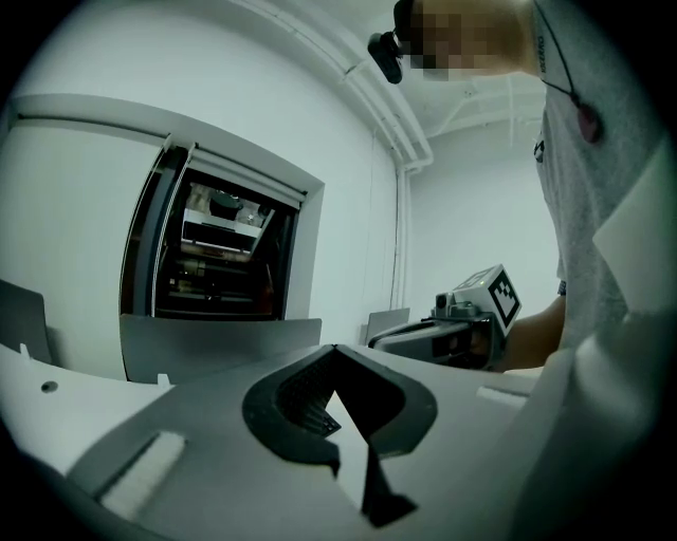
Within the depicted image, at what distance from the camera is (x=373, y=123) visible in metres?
1.314

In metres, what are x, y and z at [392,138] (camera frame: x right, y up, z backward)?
(0.646, 1.446, -1.442)

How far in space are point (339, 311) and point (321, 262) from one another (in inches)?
13.56

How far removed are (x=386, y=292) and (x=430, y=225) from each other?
960 mm

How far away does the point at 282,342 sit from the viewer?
0.630 m

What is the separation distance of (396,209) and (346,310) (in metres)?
1.329

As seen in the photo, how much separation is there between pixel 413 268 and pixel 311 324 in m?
1.466

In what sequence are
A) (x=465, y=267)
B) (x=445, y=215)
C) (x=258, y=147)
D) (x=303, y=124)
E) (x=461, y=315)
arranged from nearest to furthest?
(x=461, y=315)
(x=258, y=147)
(x=303, y=124)
(x=465, y=267)
(x=445, y=215)

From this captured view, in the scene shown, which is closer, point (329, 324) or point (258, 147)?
point (258, 147)

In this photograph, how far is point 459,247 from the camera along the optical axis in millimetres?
1422

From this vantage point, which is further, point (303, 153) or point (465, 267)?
point (465, 267)

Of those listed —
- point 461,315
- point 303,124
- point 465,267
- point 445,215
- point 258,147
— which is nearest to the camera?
point 461,315

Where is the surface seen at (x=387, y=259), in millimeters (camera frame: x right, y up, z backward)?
(519, 83, -1533)

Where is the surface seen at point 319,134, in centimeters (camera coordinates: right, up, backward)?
(-10.0, 87.7, -86.7)

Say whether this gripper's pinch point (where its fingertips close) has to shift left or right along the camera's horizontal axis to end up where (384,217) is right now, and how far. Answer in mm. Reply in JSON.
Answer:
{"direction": "right", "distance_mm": 478}

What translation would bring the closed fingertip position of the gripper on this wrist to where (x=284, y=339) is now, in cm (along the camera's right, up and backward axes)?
(-22.7, -25.6, -52.3)

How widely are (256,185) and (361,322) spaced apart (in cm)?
118.2

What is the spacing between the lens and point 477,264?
1.277 meters

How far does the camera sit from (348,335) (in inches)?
42.44

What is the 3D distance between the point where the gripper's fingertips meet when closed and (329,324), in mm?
875

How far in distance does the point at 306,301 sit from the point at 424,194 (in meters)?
1.922

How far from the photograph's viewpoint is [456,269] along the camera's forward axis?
1420 millimetres

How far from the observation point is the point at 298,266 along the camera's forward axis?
94.7 centimetres

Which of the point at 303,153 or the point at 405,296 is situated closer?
the point at 303,153

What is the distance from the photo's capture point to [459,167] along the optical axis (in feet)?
4.777

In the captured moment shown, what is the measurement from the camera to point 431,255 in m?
1.629

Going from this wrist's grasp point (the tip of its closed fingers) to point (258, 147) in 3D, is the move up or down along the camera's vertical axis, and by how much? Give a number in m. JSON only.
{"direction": "up", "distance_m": 0.623}
